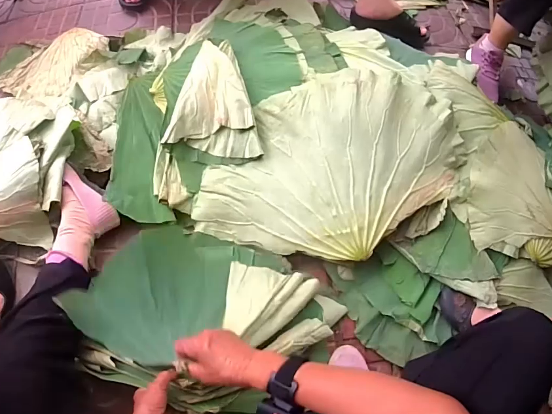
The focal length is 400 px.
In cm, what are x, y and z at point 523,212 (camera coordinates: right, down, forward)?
(54.1, 0.8, 75.3)

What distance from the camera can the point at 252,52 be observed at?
2.877ft

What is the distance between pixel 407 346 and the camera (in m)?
0.70

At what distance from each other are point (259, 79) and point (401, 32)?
49.1cm

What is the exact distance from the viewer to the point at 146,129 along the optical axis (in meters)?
0.82

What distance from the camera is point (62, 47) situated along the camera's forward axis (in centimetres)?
93.7

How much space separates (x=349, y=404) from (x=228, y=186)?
501 millimetres

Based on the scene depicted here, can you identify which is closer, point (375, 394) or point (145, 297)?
point (375, 394)

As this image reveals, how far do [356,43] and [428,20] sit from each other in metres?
0.43

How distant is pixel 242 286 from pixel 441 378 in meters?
0.39

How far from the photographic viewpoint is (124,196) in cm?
74.4

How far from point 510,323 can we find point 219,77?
2.250 feet

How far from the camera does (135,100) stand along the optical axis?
0.84m

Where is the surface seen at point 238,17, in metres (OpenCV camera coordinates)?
(-0.080, -0.484, 0.947)

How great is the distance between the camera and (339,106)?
76.6cm

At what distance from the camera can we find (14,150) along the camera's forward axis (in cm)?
70.2

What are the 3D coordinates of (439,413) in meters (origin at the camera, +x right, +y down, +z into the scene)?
(0.157, 0.183, 0.311)

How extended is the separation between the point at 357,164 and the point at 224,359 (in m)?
0.45

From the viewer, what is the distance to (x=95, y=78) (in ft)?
2.82
